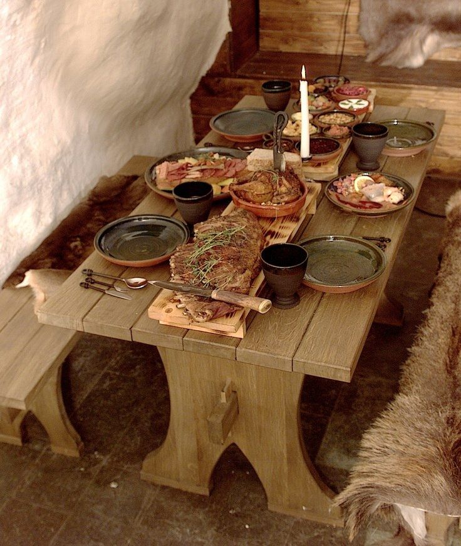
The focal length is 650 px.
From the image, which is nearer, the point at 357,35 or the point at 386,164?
the point at 386,164

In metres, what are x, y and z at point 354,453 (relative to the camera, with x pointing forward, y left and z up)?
(2.50, -0.48, -0.70)

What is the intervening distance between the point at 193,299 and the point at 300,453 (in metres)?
0.70

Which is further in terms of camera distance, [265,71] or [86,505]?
[265,71]

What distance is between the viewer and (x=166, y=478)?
241cm

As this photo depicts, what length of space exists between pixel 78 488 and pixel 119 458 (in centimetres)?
19

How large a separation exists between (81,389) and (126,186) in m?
1.04

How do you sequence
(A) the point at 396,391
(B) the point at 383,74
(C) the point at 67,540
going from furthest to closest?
1. (B) the point at 383,74
2. (A) the point at 396,391
3. (C) the point at 67,540

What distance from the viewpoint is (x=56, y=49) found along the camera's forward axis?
2.66m

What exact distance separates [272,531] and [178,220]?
1.13 metres

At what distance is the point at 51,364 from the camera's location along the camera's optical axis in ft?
7.30

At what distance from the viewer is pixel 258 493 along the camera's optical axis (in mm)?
2373

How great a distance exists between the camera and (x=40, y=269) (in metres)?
2.73

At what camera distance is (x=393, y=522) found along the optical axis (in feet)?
6.98

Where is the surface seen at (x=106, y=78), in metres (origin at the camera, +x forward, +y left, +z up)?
(3.12, 0.60, 0.94)

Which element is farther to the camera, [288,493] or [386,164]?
[386,164]

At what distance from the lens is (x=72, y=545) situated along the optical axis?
2223 mm

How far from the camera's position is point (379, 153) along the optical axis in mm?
2613

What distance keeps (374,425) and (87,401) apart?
4.22 feet

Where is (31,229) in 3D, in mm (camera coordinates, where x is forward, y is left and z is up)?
(2787, 862, 189)

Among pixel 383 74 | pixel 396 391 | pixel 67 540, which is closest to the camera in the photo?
pixel 67 540

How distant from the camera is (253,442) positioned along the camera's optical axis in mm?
2178

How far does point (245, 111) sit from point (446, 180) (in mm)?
1865
